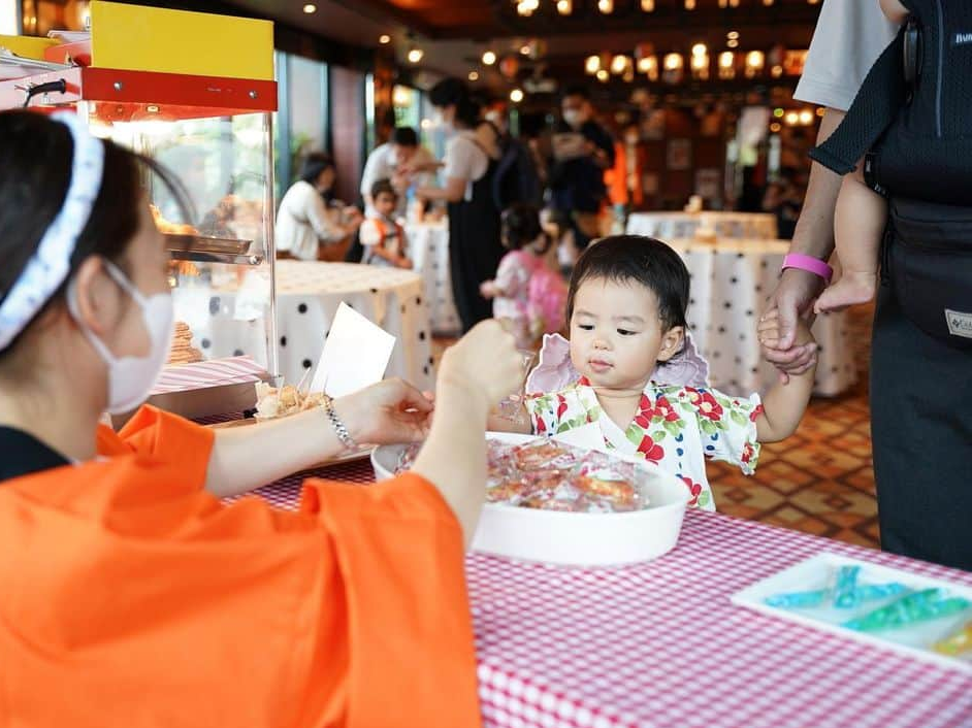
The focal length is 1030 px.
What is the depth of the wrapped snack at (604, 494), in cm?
129.2
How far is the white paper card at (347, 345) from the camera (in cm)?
181.7
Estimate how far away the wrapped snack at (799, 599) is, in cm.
112.7
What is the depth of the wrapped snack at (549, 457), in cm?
144.3
